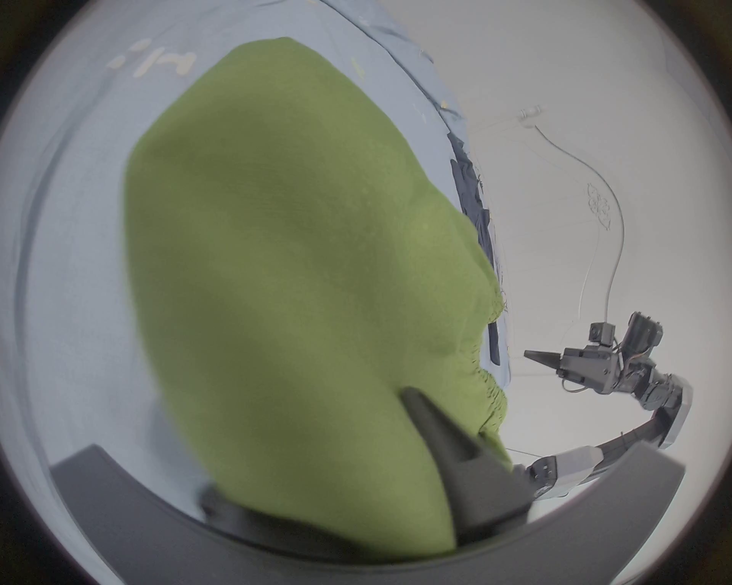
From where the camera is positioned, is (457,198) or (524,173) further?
(524,173)

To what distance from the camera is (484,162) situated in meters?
0.88

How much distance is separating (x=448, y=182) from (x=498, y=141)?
99.0 centimetres

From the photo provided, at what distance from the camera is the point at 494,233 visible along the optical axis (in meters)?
0.82

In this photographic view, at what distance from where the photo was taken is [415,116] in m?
0.28

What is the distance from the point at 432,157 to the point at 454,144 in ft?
1.17

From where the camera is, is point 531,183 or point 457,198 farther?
point 531,183

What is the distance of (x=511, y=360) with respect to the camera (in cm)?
70.4

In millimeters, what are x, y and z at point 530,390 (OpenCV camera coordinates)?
(689, 413, 620)

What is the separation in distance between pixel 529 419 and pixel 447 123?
1.21 m

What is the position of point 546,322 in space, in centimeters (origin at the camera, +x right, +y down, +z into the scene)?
(74.1, 12.1, 62.4)

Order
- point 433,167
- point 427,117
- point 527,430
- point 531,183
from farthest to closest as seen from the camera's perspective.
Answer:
point 531,183 > point 527,430 > point 427,117 > point 433,167

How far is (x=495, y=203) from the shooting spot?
0.84 m

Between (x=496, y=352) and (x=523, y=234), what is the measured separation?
0.65 metres

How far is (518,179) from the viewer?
2.451ft

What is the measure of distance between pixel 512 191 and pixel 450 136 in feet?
1.73

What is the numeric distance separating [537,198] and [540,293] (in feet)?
1.49

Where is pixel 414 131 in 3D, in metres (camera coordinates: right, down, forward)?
(0.075, -0.246, 0.246)

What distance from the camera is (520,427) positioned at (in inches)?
23.90

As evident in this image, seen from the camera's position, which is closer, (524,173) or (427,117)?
(427,117)

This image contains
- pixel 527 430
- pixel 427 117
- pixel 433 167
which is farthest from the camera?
pixel 527 430

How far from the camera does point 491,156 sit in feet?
2.78

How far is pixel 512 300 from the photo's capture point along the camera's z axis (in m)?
0.74
